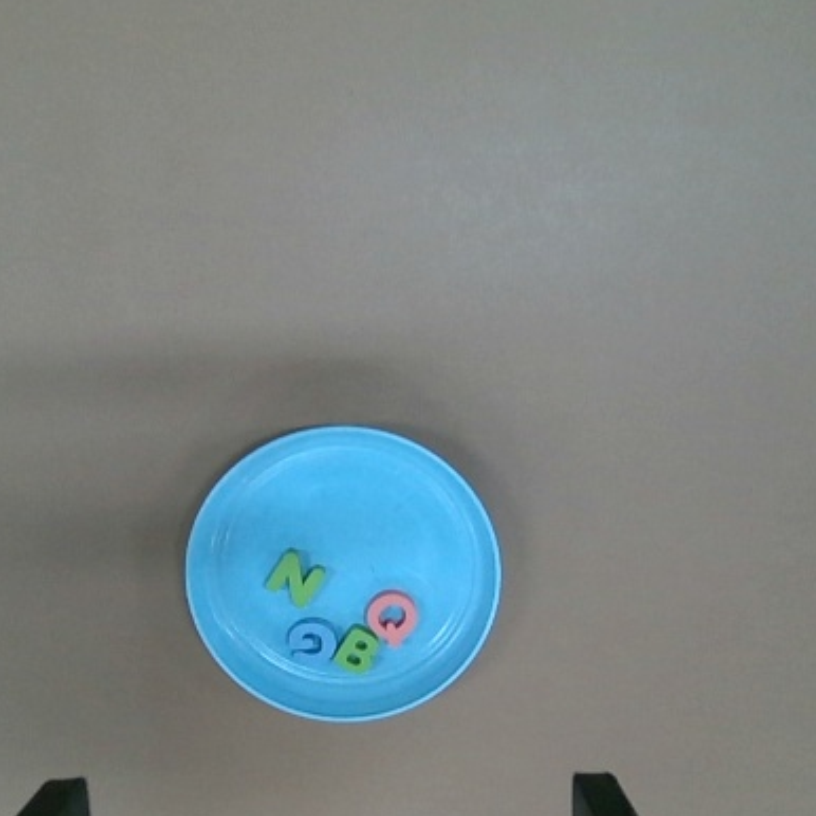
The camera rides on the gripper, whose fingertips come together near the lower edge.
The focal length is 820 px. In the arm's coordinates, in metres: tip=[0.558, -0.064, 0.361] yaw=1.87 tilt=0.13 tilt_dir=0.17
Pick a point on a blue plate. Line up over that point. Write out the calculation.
Blue plate: pixel (345, 571)
Spot straight below the gripper: (371, 449)
Offset right in the picture ≈ -0.017 m
Offset up in the picture ≈ -0.083 m
Picture right, in the arm's axes = (cos(yaw), sin(yaw)) = (cos(1.87), sin(1.87)) = (-0.295, 0.956)
Picture up, in the arm's axes = (-sin(yaw), cos(yaw)) = (-0.956, -0.295)
Move = offset right · picture right + offset up · picture up = -0.017 · (-0.295, 0.956) + (-0.083) · (-0.956, -0.295) = (0.084, 0.008) m
New position = tip + move = (0.558, -0.064) + (0.084, 0.008) = (0.642, -0.056) m
Distance to move = √(0.084² + 0.008²) = 0.084 m
Lined up before moving (within 0.02 m)? 0.084 ≥ 0.02, so no
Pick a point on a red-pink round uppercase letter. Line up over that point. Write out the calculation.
Red-pink round uppercase letter: pixel (392, 631)
Spot straight below the gripper: (371, 449)
Offset right in the picture ≈ 0.012 m
Offset up in the picture ≈ -0.123 m
Picture right, in the arm's axes = (cos(yaw), sin(yaw)) = (cos(1.87), sin(1.87)) = (-0.295, 0.956)
Picture up, in the arm's axes = (-sin(yaw), cos(yaw)) = (-0.956, -0.295)
Move = offset right · picture right + offset up · picture up = 0.012 · (-0.295, 0.956) + (-0.123) · (-0.956, -0.295) = (0.114, 0.048) m
New position = tip + move = (0.558, -0.064) + (0.114, 0.048) = (0.672, -0.016) m
Distance to move = √(0.114² + 0.048²) = 0.124 m
Lined up before moving (within 0.02 m)? 0.124 ≥ 0.02, so no
